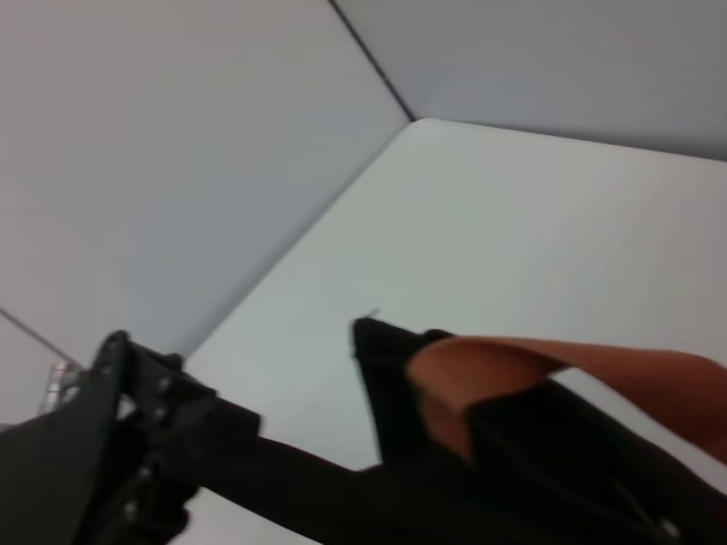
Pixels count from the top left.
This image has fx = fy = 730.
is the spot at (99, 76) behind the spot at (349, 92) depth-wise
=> No.
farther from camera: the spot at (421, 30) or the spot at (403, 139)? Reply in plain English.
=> The spot at (403, 139) lies farther out.
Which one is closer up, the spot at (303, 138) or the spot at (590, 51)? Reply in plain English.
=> The spot at (590, 51) is closer to the camera.
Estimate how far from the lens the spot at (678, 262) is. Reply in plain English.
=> It's roughly 44.2 centimetres from the lens.
